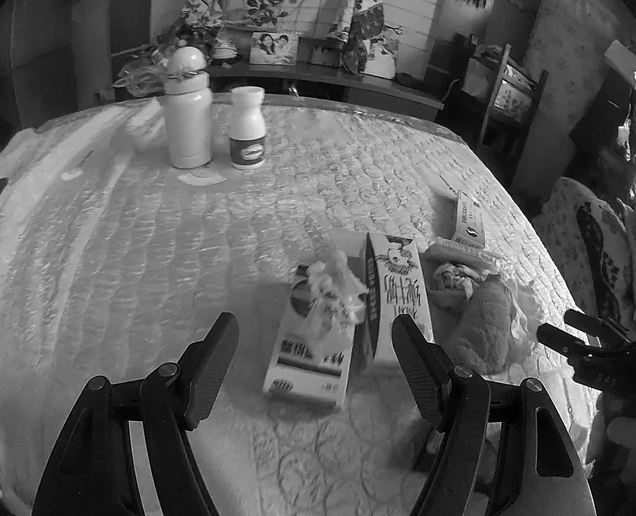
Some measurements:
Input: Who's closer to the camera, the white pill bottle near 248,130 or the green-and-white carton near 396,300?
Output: the green-and-white carton
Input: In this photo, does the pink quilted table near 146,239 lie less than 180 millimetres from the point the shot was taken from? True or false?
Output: false
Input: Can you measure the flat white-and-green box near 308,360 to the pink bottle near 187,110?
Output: 304 millimetres
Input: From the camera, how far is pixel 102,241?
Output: 217 millimetres
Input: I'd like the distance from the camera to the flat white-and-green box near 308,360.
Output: 158 millimetres
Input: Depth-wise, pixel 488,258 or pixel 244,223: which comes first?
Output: pixel 488,258
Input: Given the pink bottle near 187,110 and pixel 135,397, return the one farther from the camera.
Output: the pink bottle near 187,110
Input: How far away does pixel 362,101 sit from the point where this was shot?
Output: 1183 millimetres
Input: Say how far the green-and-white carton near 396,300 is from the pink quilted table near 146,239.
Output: 241 millimetres
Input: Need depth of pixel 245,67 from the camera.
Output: 1055 millimetres
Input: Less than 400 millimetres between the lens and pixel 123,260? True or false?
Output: true
